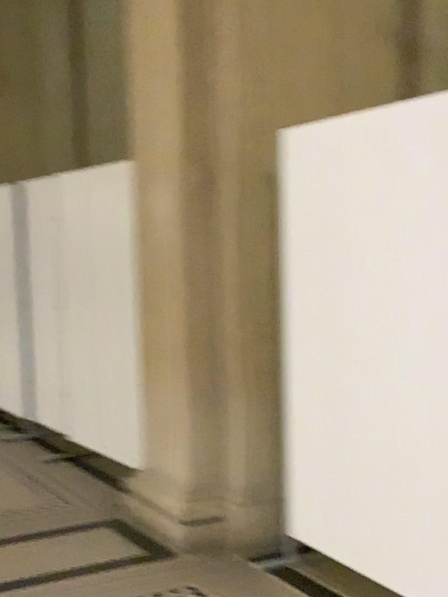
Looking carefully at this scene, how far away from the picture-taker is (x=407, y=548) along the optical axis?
11.0 ft

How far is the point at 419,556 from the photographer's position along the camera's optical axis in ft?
10.9

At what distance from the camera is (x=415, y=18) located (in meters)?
4.81

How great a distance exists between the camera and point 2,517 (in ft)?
15.7

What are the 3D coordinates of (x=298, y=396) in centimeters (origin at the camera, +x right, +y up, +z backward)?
(32, -42, -395)

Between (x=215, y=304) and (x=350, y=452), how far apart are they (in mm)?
1072

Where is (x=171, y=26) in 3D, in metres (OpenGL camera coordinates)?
(-0.24, 1.24, -4.31)

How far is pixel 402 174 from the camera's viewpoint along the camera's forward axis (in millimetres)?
3286

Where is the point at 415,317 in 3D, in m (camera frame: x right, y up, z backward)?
(0.66, -0.07, -3.26)

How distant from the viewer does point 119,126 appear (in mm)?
4900

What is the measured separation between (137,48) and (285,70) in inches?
27.9

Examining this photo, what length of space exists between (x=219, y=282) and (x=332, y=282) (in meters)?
0.79

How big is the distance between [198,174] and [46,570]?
194 cm

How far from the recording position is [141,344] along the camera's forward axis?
4.54 m

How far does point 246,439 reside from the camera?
4325 mm

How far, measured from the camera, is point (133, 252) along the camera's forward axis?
15.1 feet
